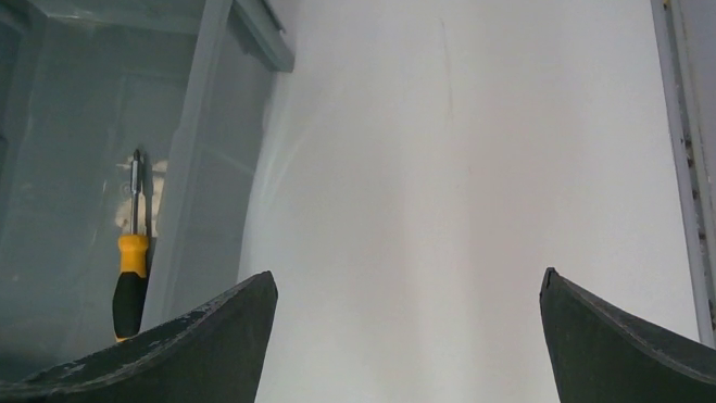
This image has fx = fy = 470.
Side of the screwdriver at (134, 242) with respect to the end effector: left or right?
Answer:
From what I can see, left.
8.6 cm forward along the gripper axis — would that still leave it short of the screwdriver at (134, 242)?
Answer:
Yep
